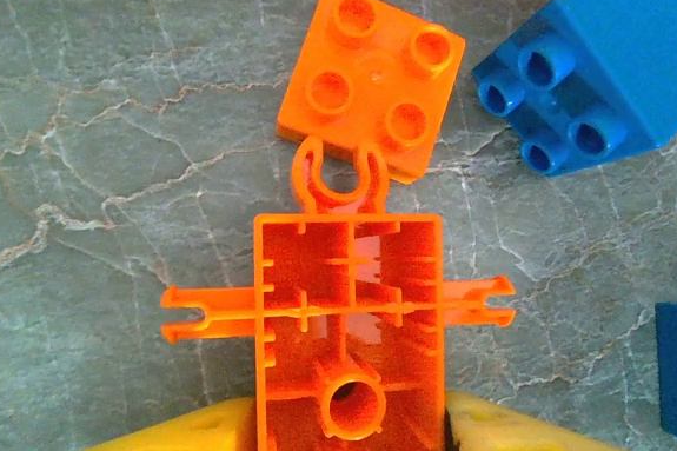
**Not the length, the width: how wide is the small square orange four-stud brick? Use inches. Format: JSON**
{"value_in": 1.2}

